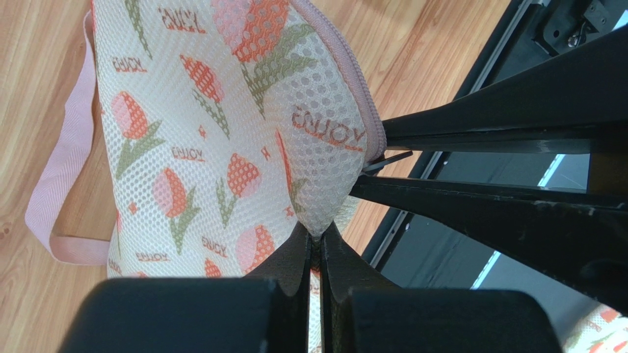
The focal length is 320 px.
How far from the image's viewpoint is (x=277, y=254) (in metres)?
0.096

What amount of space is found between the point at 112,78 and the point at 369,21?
0.182 metres

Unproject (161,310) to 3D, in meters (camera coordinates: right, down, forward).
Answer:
(-0.016, 0.013, 0.032)

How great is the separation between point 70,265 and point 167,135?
0.494 feet

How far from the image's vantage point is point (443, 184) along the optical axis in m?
0.089

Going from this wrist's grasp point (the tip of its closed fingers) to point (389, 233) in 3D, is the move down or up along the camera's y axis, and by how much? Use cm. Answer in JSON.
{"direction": "down", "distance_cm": 3.4}

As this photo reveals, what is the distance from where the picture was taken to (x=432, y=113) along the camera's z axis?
3.43 inches

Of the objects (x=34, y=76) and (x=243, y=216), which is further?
(x=34, y=76)

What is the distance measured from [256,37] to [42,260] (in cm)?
25.5

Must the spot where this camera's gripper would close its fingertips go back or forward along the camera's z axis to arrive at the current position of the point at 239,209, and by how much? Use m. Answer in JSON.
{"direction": "forward", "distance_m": 0.019}

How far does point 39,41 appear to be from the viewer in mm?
197

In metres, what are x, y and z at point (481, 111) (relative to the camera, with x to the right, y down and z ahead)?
(0.040, -0.017, 0.077)

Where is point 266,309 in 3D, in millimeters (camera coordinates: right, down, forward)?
(-5, 14, 33)

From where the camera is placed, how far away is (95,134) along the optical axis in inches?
8.67

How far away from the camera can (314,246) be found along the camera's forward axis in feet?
0.360

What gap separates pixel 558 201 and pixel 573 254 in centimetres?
1.1

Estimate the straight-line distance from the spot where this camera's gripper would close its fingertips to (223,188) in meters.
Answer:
0.058

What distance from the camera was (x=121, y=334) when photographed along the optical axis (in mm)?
30

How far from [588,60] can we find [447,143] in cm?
3.8

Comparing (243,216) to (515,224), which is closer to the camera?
(515,224)

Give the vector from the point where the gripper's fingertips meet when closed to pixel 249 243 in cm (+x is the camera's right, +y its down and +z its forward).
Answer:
(-3.6, 1.5, 1.9)

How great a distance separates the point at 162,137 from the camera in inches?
7.27

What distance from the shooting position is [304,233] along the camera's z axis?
0.115 meters

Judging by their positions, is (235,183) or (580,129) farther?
(235,183)

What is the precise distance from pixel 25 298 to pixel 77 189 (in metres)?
0.098

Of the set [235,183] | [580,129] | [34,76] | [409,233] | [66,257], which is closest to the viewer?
[580,129]

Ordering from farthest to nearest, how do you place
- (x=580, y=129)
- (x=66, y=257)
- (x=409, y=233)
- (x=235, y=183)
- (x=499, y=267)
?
1. (x=499, y=267)
2. (x=409, y=233)
3. (x=66, y=257)
4. (x=235, y=183)
5. (x=580, y=129)
